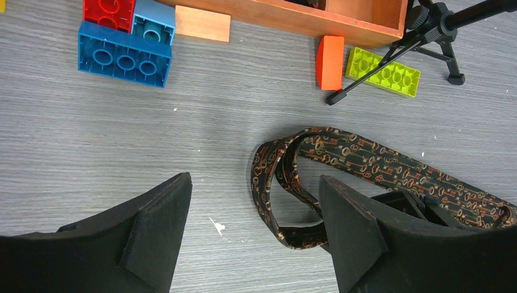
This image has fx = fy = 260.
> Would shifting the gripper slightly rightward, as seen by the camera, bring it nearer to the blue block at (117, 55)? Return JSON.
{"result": "no"}
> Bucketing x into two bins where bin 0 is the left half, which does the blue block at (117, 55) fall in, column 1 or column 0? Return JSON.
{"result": "column 0"}
